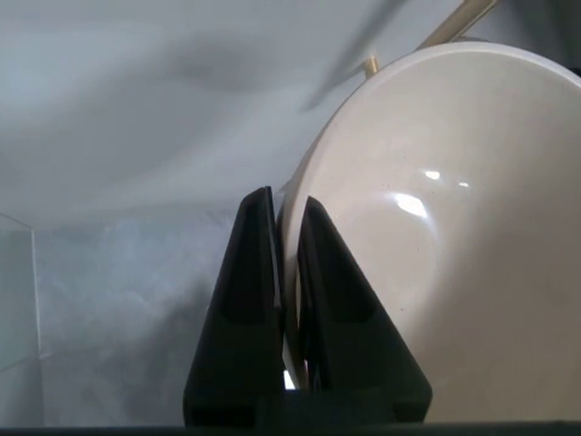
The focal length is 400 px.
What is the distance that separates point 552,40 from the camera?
55.0 cm

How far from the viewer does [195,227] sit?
752 millimetres

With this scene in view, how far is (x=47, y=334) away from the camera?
647mm

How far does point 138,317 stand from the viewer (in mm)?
701

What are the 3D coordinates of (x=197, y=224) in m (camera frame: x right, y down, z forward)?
(-0.180, 0.013, 0.754)

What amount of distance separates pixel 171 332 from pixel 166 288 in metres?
0.082

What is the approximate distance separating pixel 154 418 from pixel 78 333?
21.2 cm

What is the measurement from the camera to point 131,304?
27.52 inches

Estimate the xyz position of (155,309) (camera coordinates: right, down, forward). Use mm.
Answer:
(-251, 171, 712)

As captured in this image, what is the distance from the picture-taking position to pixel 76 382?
2.160 ft

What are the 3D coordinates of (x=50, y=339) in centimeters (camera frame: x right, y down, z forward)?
(-42.1, 21.4, 64.8)

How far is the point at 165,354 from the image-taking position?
712 millimetres

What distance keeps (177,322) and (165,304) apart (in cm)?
4.1

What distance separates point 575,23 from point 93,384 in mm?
897

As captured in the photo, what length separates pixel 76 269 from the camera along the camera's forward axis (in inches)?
26.52

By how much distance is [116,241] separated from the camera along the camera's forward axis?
70.2 centimetres
